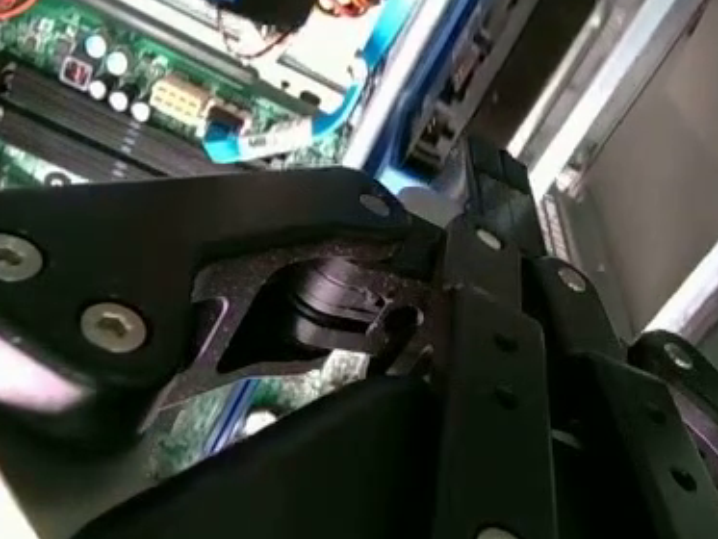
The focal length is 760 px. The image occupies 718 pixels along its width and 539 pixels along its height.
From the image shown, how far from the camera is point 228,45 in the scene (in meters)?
0.307

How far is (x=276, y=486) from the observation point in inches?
2.82

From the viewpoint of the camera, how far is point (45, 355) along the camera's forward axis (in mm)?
69

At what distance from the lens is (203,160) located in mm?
321

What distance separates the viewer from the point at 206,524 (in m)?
0.066

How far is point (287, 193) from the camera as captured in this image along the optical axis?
106 mm

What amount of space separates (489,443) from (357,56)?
185mm

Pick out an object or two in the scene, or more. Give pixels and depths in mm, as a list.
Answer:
- disk [453,6]: 156 mm

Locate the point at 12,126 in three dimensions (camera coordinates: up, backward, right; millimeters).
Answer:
(59, -323, -141)

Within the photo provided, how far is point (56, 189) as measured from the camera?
0.276 feet

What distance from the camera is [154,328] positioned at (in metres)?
0.076

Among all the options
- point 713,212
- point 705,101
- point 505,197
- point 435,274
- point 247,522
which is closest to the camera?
point 247,522

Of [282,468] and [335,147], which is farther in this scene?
[335,147]

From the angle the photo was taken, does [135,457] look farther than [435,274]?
No

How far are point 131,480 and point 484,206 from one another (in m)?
0.083

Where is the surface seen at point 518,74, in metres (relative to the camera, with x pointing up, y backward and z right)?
(0.041, -0.156, 0.034)

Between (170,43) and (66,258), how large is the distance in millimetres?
250

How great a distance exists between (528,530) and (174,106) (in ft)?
0.882
